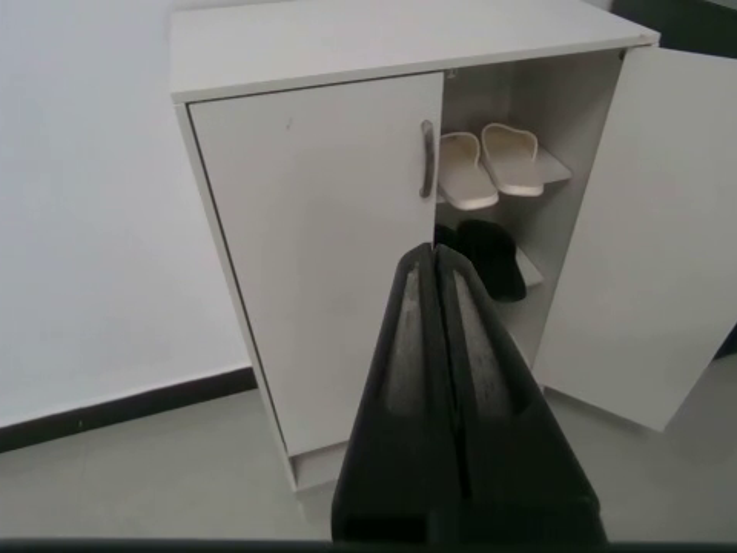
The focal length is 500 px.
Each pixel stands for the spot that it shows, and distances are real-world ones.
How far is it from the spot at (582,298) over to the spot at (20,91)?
around 717 mm
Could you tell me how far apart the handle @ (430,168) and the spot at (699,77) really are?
around 265 mm
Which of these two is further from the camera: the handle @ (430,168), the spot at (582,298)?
the spot at (582,298)
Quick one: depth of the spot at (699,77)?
around 457 mm
